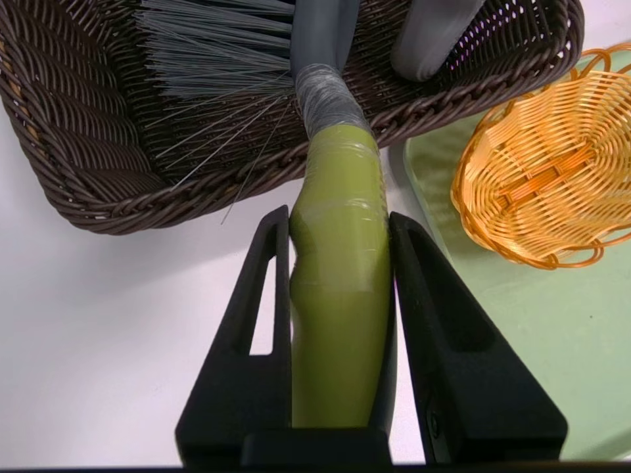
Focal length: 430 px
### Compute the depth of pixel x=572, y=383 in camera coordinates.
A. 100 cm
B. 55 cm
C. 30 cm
C.

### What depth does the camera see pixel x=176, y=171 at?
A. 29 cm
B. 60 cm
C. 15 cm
A.

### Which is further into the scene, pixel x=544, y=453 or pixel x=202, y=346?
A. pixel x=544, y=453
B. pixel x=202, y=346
B.

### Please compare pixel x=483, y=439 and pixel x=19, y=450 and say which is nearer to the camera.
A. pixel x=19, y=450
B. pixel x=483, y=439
B.

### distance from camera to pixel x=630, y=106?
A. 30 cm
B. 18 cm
A.

